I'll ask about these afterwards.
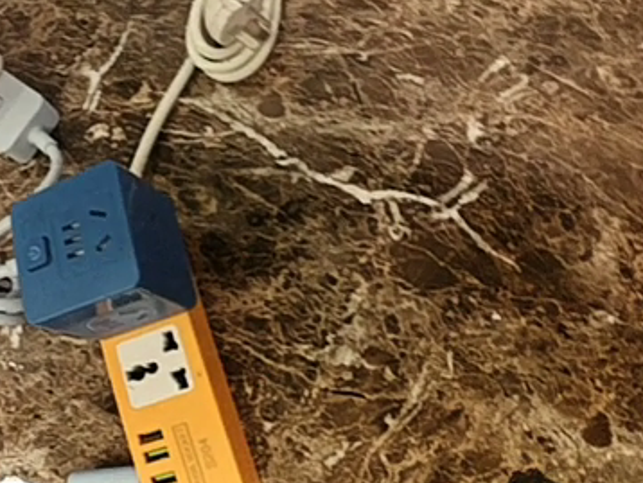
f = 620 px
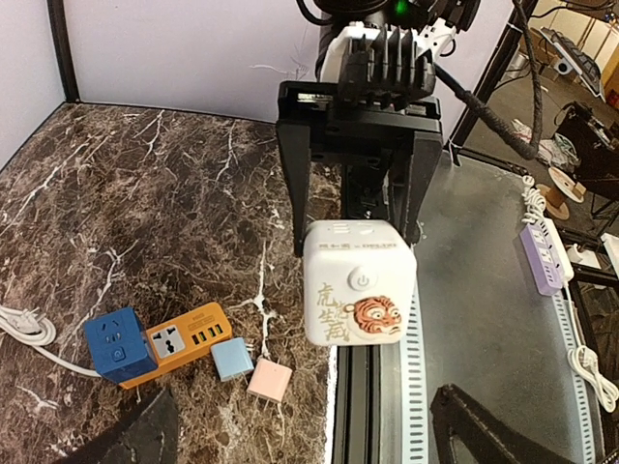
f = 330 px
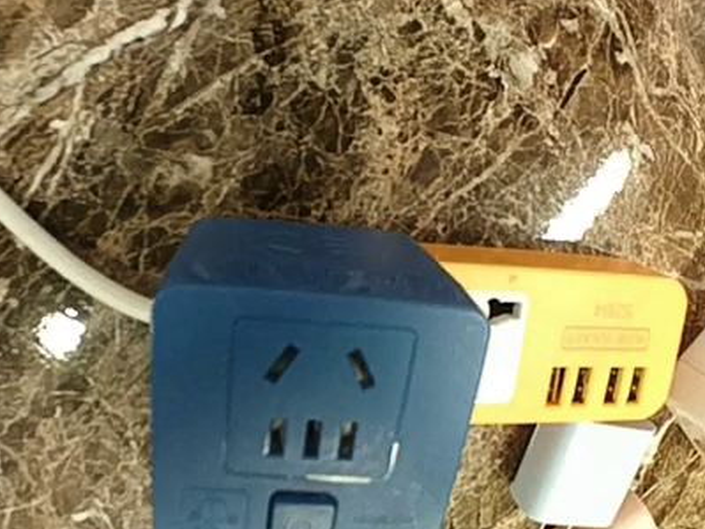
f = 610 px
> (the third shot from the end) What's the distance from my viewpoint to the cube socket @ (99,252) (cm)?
The cube socket @ (99,252) sits 23.8 centimeters from the camera.
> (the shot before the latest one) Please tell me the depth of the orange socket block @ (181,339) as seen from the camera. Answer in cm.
Seen from the camera, the orange socket block @ (181,339) lies at a depth of 35.8 centimeters.
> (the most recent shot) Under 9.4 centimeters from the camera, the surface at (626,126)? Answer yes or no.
no
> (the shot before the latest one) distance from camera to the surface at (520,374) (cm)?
In camera coordinates, the surface at (520,374) has a depth of 42.5 centimeters.
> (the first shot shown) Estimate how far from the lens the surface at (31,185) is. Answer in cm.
The distance between the lens and the surface at (31,185) is 35.8 centimeters.
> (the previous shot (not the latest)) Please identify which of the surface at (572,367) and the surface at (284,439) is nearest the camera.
Comparing how far the surface at (572,367) and the surface at (284,439) are from the camera, the nearer is the surface at (284,439).
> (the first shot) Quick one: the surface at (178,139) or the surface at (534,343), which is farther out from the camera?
When the surface at (534,343) and the surface at (178,139) are compared by camera distance, the farther is the surface at (178,139).
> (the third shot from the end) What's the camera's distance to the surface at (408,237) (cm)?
The surface at (408,237) appears at a camera distance of 31.6 centimeters.
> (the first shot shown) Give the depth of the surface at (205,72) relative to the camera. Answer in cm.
The distance from the camera to the surface at (205,72) is 34.7 centimeters.
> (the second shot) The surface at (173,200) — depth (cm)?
The depth of the surface at (173,200) is 52.2 centimeters.
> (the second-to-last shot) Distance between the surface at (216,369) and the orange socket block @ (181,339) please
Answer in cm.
The surface at (216,369) and the orange socket block @ (181,339) sit about 5.8 centimeters from each other.
